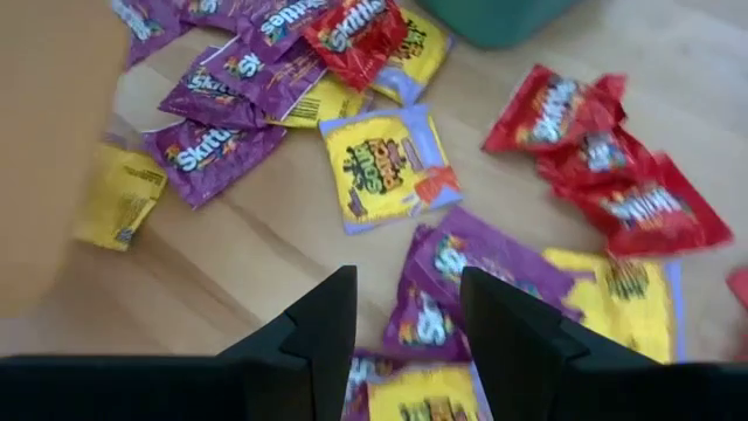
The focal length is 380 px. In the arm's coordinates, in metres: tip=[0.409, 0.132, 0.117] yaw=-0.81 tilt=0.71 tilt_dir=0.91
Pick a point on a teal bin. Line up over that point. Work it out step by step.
Teal bin: pixel (494, 23)
Where the gripper would land: (416, 311)
Offset right in the image ≈ 0.062 m
Offset up in the image ≈ 0.197 m
Image right, in the arm's axes = (cos(yaw), sin(yaw)) = (cos(-0.81), sin(-0.81)) = (0.689, -0.724)
Image up, in the arm's axes = (-sin(yaw), cos(yaw)) = (0.724, 0.689)
Move = offset right × image right + offset up × image up = 0.062 × (0.689, -0.724) + 0.197 × (0.724, 0.689) = (0.185, 0.091) m
Target = tip + move = (0.409, 0.132) + (0.185, 0.091) = (0.594, 0.223) m
Distance to move = √(0.185² + 0.091²) = 0.206 m
Lined up before moving (within 0.02 m)? 0.206 ≥ 0.02, so no
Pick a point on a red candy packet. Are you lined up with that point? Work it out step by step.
Red candy packet: pixel (656, 218)
Where the gripper would land: (416, 311)
Offset right in the image ≈ 0.140 m
Offset up in the image ≈ 0.053 m
Image right, in the arm's axes = (cos(yaw), sin(yaw)) = (cos(-0.81), sin(-0.81)) = (0.689, -0.724)
Image up, in the arm's axes = (-sin(yaw), cos(yaw)) = (0.724, 0.689)
Move = offset right × image right + offset up × image up = 0.140 × (0.689, -0.724) + 0.053 × (0.724, 0.689) = (0.135, -0.065) m
Target = tip + move = (0.409, 0.132) + (0.135, -0.065) = (0.544, 0.067) m
Distance to move = √(0.135² + (-0.065)²) = 0.150 m
Lined up (within 0.02 m)? 0.150 ≥ 0.02, so no
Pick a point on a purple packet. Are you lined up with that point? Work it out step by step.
Purple packet: pixel (206, 156)
Where the gripper would land: (416, 311)
Offset right in the image ≈ -0.141 m
Offset up in the image ≈ 0.105 m
Image right, in the arm's axes = (cos(yaw), sin(yaw)) = (cos(-0.81), sin(-0.81)) = (0.689, -0.724)
Image up, in the arm's axes = (-sin(yaw), cos(yaw)) = (0.724, 0.689)
Move = offset right × image right + offset up × image up = -0.141 × (0.689, -0.724) + 0.105 × (0.724, 0.689) = (-0.021, 0.174) m
Target = tip + move = (0.409, 0.132) + (-0.021, 0.174) = (0.388, 0.306) m
Distance to move = √((-0.021)² + 0.174²) = 0.175 m
Lined up (within 0.02 m)? 0.175 ≥ 0.02, so no
